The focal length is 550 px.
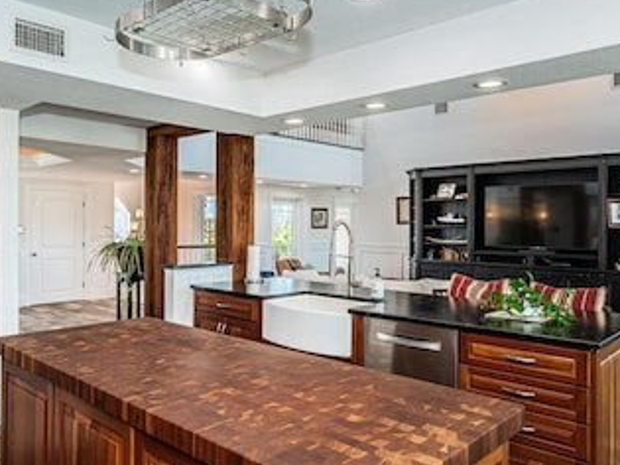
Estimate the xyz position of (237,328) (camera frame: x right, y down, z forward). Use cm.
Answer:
(-55, 72, 411)

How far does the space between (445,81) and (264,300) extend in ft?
6.18

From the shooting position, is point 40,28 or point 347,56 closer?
point 40,28

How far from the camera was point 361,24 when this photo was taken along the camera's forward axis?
3.31 meters

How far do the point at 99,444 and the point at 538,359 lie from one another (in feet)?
6.21

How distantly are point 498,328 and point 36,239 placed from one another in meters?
8.65

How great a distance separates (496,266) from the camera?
27.0ft

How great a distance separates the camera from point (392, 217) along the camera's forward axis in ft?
34.0

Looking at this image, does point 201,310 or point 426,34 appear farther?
point 201,310

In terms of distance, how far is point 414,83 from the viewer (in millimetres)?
3391

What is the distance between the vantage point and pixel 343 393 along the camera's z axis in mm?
1622

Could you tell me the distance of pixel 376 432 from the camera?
51.3 inches

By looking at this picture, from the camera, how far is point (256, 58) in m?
3.96

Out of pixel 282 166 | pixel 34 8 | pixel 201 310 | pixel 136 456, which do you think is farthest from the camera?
pixel 282 166

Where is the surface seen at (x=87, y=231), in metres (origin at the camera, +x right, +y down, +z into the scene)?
(-4.04, -0.01, 9.96)

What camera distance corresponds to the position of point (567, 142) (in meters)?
8.17

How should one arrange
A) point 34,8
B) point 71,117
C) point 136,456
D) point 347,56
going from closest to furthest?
point 136,456 → point 34,8 → point 347,56 → point 71,117

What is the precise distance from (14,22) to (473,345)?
2.88 metres

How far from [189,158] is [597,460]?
6696mm

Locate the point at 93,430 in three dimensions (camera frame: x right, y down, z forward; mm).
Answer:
(-676, 619, 1690)

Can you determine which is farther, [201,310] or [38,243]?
[38,243]

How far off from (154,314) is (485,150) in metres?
5.83

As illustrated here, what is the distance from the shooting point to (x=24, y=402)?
207cm
